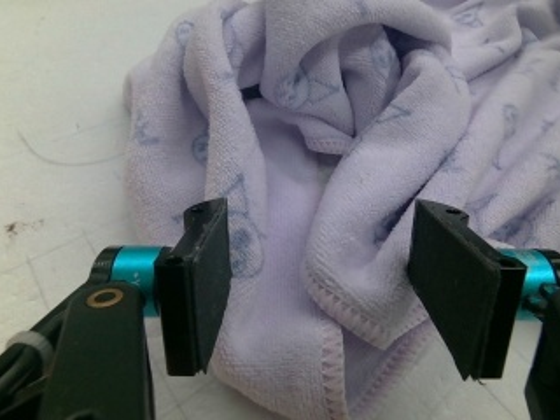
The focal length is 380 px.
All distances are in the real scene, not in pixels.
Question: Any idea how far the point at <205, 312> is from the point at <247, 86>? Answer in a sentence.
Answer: Between the point at <205, 312> and the point at <247, 86>, the distance is 4.6 inches.

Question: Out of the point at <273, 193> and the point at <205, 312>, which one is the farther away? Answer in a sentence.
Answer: Out of the point at <273, 193> and the point at <205, 312>, the one further from the camera is the point at <273, 193>.

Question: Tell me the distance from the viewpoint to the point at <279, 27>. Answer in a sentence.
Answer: The z-distance from the camera to the point at <279, 27> is 5.6 inches.

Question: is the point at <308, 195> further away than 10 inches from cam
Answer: No

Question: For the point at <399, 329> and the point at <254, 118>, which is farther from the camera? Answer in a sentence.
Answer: Of the point at <399, 329> and the point at <254, 118>, the more remote from the camera is the point at <254, 118>.

